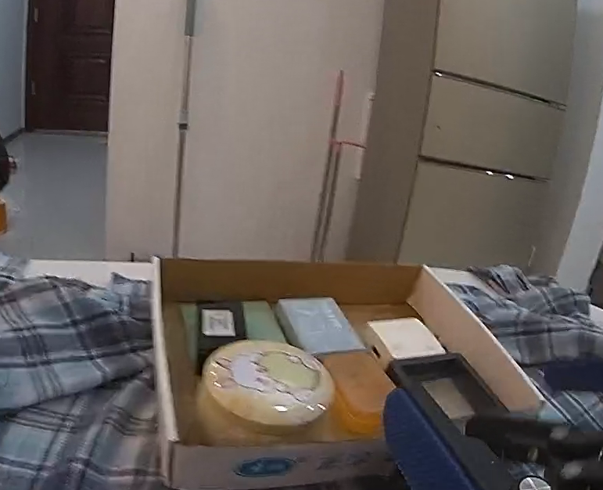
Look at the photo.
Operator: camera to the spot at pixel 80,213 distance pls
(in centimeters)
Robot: 231.3
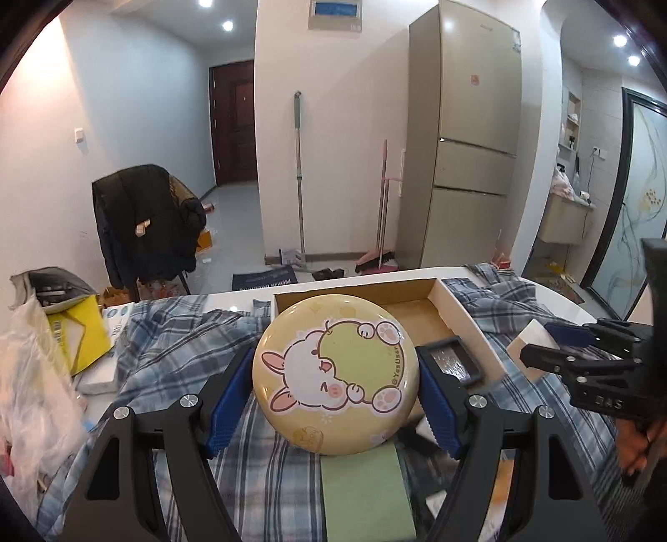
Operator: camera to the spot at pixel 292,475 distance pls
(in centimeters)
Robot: 17.9
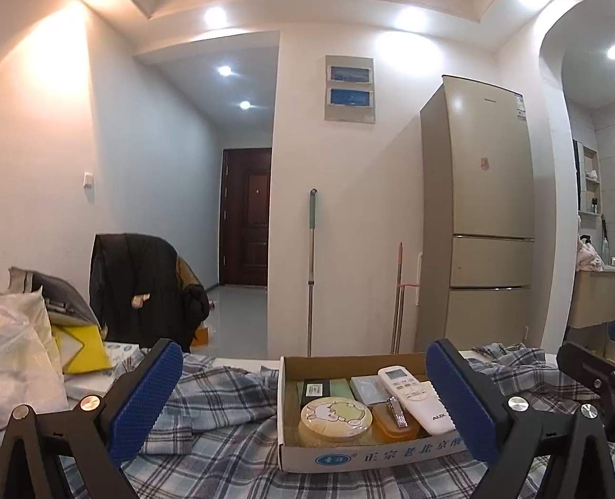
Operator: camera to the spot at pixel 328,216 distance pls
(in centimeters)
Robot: 173.6
